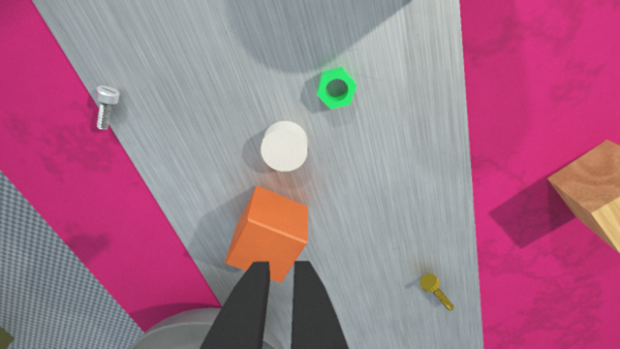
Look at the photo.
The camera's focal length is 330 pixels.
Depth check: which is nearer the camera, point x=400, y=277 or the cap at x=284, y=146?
The cap at x=284, y=146.

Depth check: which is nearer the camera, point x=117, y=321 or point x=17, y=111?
Point x=17, y=111.

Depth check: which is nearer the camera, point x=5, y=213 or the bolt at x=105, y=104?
The bolt at x=105, y=104.

